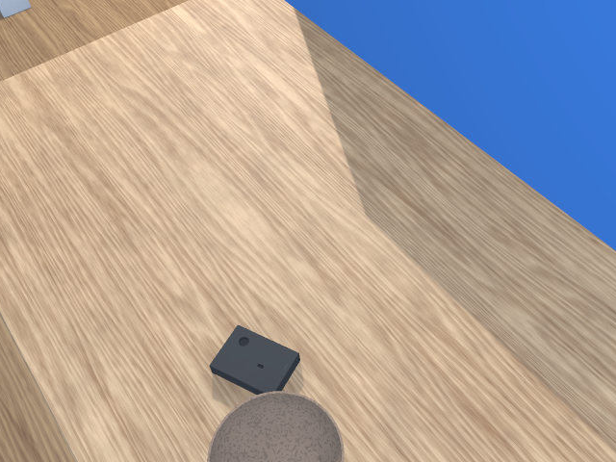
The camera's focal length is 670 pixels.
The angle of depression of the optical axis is 51°.
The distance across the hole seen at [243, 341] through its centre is 1.2 cm.
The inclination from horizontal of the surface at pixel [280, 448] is 0°.
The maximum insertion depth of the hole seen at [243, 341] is 0.5 cm.
